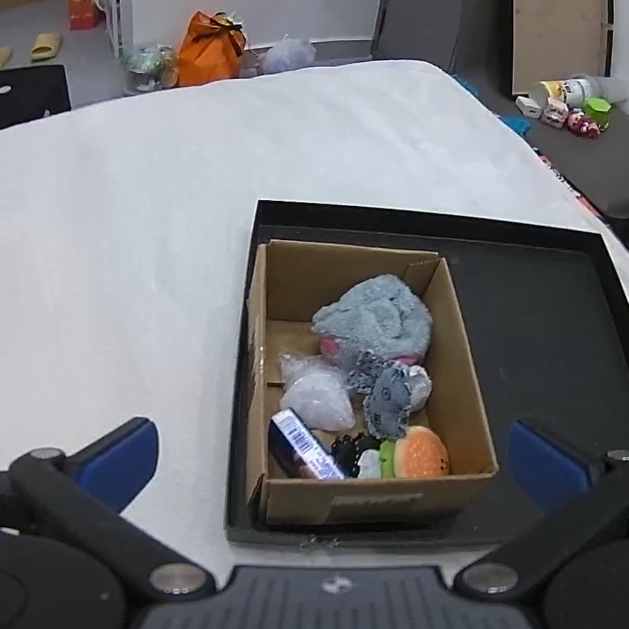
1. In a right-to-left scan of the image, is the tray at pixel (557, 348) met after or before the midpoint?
before
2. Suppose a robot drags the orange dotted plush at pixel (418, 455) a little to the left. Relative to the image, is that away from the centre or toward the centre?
toward the centre
